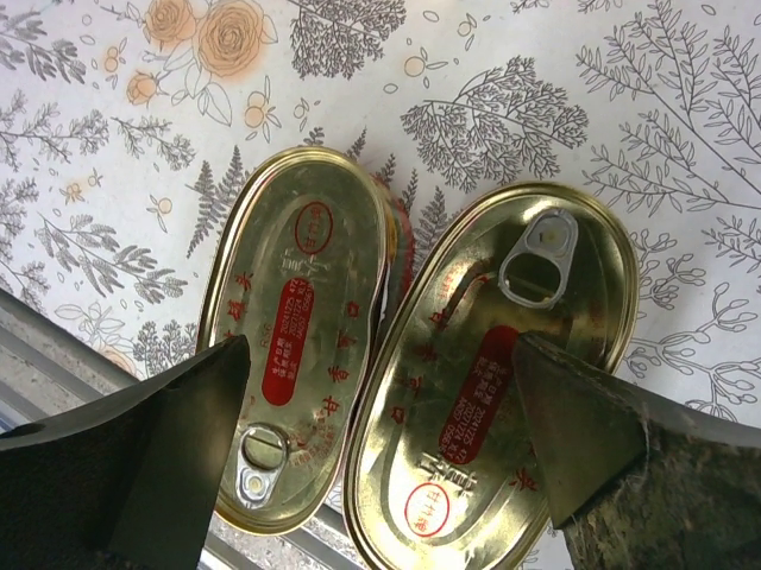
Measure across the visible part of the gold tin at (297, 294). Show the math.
Actual span ≈ 14.7 cm
Edge pixels: (227, 520), (342, 154)
Apparent span = sqrt((342 - 227)^2 + (520 - 154)^2) = 384 px
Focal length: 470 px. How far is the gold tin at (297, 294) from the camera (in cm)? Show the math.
Distance from the camera = focal length * actual span / apparent span = 470 * 14.7 / 384 = 18.0 cm
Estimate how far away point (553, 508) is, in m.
0.12
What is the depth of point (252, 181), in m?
0.18
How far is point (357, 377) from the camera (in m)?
0.17
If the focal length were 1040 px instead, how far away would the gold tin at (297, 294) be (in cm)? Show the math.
Distance from the camera = focal length * actual span / apparent span = 1040 * 14.7 / 384 = 39.8 cm
